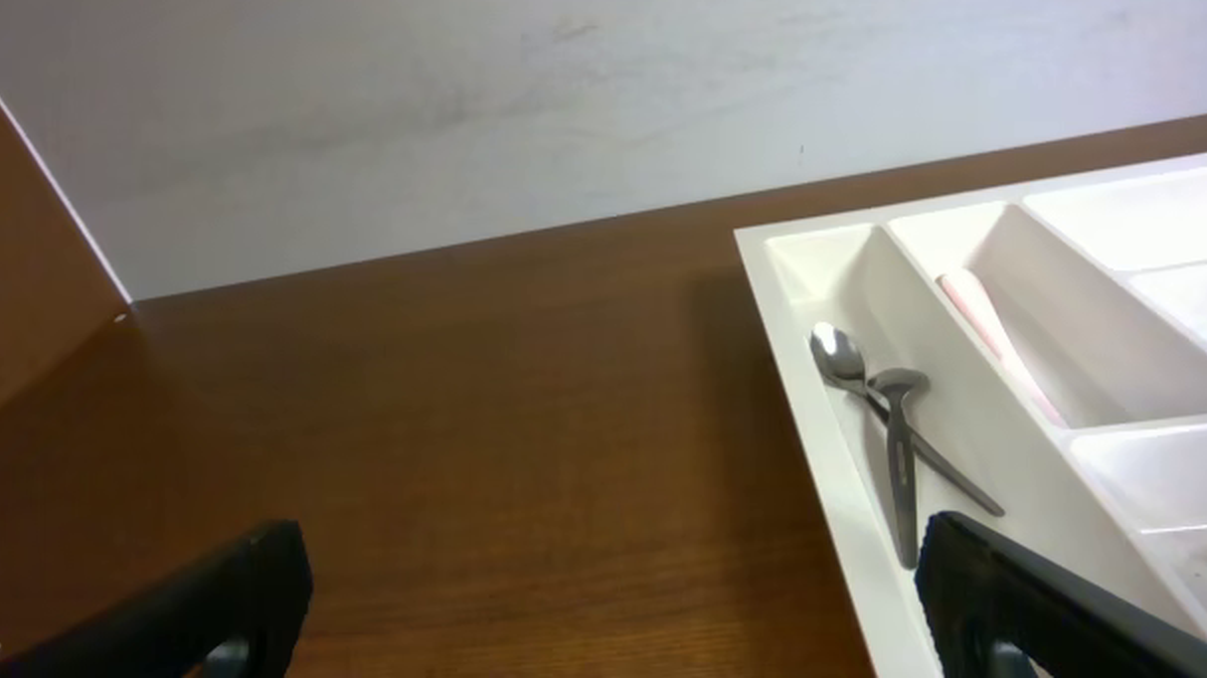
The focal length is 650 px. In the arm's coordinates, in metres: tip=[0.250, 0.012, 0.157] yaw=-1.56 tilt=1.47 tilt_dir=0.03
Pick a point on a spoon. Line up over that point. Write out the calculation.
Spoon: pixel (897, 380)
Spot straight below the gripper: below the picture
Gap right in the picture ~ 0.125 m
Gap up in the picture ~ 0.219 m
Picture right, in the arm's axes = (cos(yaw), sin(yaw)) = (cos(-1.56), sin(-1.56)) = (0.011, -1.000)
Picture up, in the arm's axes = (-sin(yaw), cos(yaw)) = (1.000, 0.011)
Move = gap right * picture right + gap up * picture up = 0.125 * (0.011, -1.000) + 0.219 * (1.000, 0.011) = (0.220, -0.123) m
Target = tip + move = (0.250, 0.012) + (0.220, -0.123) = (0.470, -0.111) m
Length of the move = sqrt(0.220**2 + (-0.123)**2) = 0.252 m
Lined up before the move (within 0.02 m)? 0.252 >= 0.02, so no
